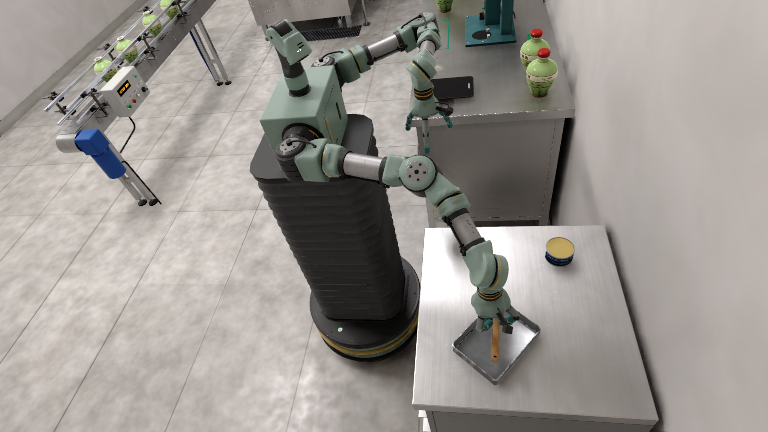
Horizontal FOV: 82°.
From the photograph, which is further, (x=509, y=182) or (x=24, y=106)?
(x=24, y=106)

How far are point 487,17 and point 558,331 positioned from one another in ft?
5.845

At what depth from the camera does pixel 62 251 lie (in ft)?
10.032

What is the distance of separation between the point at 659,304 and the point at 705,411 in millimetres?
261

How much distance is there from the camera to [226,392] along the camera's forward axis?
2.173 metres

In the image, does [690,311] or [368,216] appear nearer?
[690,311]

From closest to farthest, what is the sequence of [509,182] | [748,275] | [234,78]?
[748,275] < [509,182] < [234,78]

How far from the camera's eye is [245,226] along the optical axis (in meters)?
2.932

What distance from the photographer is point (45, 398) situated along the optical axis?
2.312 m

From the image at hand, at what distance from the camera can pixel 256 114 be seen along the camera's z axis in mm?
3841

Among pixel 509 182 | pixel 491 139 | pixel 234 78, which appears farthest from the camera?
pixel 234 78

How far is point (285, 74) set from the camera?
4.107 ft

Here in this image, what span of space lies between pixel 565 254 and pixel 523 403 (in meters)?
0.458

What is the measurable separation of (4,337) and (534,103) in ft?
10.591

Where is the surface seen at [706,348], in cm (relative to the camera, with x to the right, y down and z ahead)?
(61.0, 25.1, 83.5)

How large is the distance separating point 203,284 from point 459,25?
2.117 m

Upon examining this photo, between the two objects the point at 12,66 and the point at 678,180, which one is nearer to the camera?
the point at 678,180

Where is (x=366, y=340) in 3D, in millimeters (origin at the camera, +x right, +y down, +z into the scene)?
(-78, 554, 1964)

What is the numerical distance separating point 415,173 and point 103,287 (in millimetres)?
2574

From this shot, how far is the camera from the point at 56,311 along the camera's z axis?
8.860 feet

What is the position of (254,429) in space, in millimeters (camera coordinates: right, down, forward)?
(-595, 981, 2030)

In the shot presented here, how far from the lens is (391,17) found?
4.701 meters

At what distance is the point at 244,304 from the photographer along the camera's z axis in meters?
2.509
